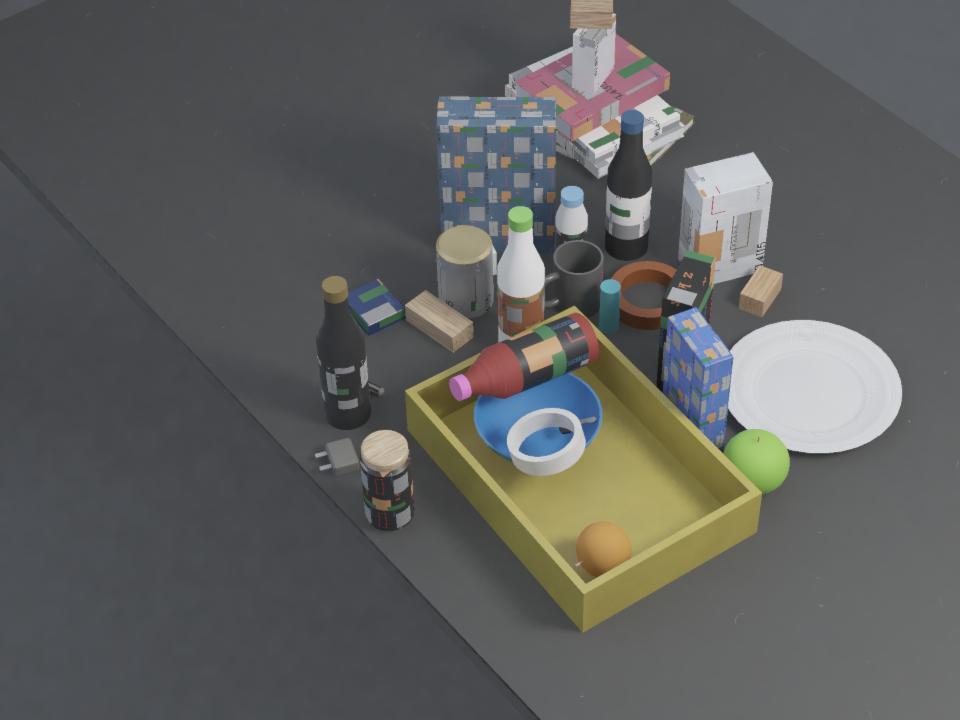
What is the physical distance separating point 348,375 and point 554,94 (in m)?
0.620

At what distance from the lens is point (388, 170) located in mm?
2839

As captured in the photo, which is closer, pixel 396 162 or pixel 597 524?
pixel 597 524

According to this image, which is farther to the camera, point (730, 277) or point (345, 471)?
point (730, 277)

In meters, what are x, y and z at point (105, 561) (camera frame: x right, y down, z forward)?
(-0.629, 0.338, 3.290)

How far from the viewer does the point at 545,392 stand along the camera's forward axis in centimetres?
250.1

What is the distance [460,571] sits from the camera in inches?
92.17

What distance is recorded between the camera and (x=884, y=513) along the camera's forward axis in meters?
2.388

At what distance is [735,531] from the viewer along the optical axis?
234.0cm

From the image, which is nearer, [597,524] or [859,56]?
[597,524]

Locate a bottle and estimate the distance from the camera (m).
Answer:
(529, 359), 2.412 m

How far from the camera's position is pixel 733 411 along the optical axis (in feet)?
8.144

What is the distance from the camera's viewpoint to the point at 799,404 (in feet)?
8.226

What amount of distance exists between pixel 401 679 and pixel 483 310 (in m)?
0.768

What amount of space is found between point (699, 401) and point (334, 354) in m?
0.448

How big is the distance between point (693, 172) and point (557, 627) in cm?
65.7

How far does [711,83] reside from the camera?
2.959 metres

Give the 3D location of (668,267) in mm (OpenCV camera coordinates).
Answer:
(255, -125, 2655)
